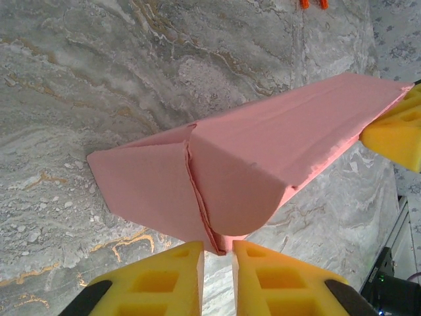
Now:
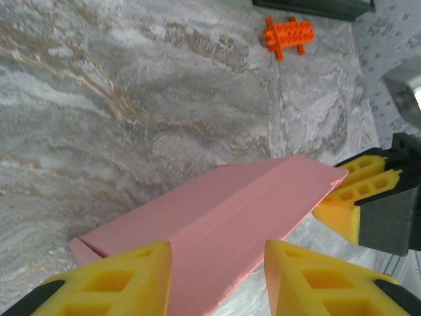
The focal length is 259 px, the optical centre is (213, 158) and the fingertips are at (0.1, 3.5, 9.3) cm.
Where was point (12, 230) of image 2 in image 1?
[22, 130]
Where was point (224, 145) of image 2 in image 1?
[250, 84]
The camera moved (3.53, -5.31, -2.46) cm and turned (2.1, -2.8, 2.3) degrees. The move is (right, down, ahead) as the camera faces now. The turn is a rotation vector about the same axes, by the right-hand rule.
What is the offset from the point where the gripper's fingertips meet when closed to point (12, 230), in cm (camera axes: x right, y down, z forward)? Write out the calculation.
Same point in image 1: (22, 130)
Lens distortion: small
Without the rotation = (22, 130) rotated by (-2.1, 2.8, -2.3) degrees = (41, 147)
Parallax in y = 147 - 230 = -83 px
Pixels from centre = 147 - 158 = -11 px
Depth = (focal length * move down - pixels from centre * move ahead) / parallax = (259 * (-5.31) - (-11) * (-2.46)) / (-83) = (-1375.29 - 27.06) / (-83) = -1402.35 / (-83) = 16.9 cm
Right of the camera ~ -13.3 cm
Down from the camera ~ 4.8 cm
Offset = (right, down, depth) - fingertips = (-13.3, 4.8, 16.9) - (0.1, 3.5, 9.3) = (-13.4, 1.3, 7.6) cm
Is that point where the fingertips would close? no
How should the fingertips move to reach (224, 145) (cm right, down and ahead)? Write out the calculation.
Same point in image 1: (250, 84)
Lens distortion: small
Without the rotation = (250, 84) rotated by (-2.1, 2.8, -2.3) degrees = (260, 92)
Parallax in y = 92 - 145 = -53 px
Pixels from centre = 92 - 158 = -66 px
Depth = (focal length * move down - pixels from centre * move ahead) / parallax = (259 * (-5.31) - (-66) * (-2.46)) / (-53) = (-1375.29 - 162.36) / (-53) = -1537.65 / (-53) = 29.0 cm
Right of the camera = (x - centre x) * depth / focal length = (224 - 213) * 29.0 / 259 = 1.2 cm
Down from the camera = (y - centre y) * depth / focal length = (145 - 158) * 29.0 / 259 = -1.5 cm
Offset = (right, down, depth) - fingertips = (1.2, -1.5, 29.0) - (0.1, 3.5, 9.3) = (1.1, -5.0, 19.7) cm
Is that point where the fingertips would close? no
